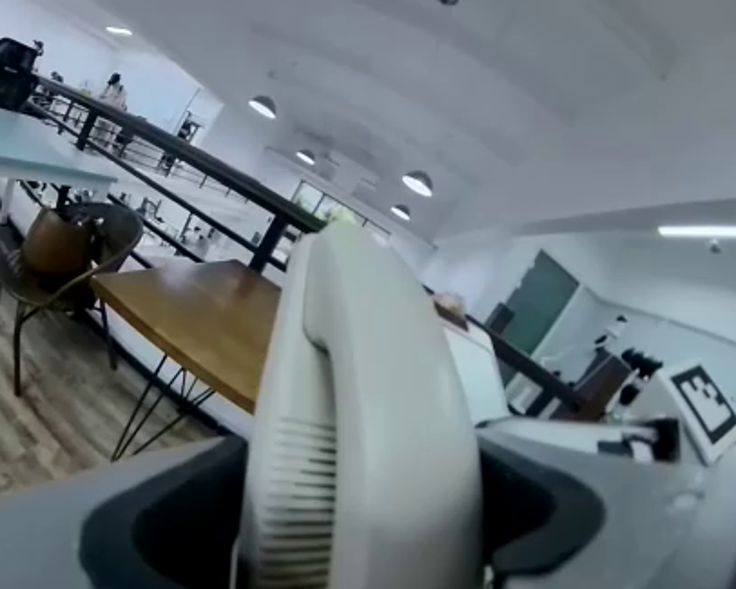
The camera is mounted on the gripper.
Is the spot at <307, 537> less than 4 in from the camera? yes
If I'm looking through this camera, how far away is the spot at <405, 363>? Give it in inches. The camera depth at the spot at <405, 363> is 3.0 in.
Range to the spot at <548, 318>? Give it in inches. Seen from the camera, the spot at <548, 318> lies at a depth of 176.2 in.
